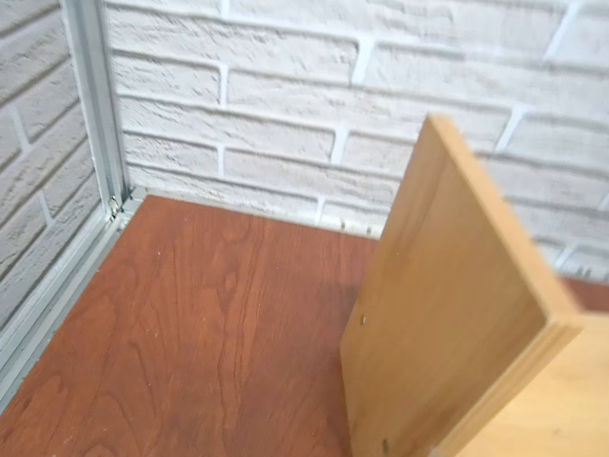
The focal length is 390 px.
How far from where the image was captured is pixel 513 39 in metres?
0.42

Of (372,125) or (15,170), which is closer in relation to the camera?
(15,170)

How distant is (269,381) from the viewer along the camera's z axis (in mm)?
343

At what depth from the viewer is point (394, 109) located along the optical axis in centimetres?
47.3

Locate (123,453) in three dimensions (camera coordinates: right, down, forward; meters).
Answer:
(-0.139, 0.163, 0.274)

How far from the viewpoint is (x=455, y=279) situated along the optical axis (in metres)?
0.19

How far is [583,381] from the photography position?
12.10 inches

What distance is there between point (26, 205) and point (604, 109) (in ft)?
1.98

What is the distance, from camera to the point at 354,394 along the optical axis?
1.062 ft

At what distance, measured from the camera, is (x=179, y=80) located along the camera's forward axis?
0.47 meters

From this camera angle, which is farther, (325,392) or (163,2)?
(163,2)

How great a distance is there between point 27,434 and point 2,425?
23mm

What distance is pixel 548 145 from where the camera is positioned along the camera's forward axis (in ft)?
1.59

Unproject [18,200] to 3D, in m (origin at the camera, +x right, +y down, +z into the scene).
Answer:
(-0.294, -0.027, 0.364)

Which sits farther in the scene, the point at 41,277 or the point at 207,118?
the point at 207,118

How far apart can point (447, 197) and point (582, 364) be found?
0.20m

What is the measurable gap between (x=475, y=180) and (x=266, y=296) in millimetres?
267

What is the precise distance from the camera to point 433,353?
20.5 cm

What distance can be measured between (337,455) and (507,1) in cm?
40.6

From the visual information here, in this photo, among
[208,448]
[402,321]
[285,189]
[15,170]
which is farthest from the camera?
[285,189]

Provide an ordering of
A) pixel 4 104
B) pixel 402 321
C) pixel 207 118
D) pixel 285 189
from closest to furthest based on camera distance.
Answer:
pixel 402 321
pixel 4 104
pixel 207 118
pixel 285 189

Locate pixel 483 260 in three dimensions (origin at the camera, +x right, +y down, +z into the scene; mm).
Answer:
(73, 13, 176)

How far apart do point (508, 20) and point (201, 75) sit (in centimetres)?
31.8
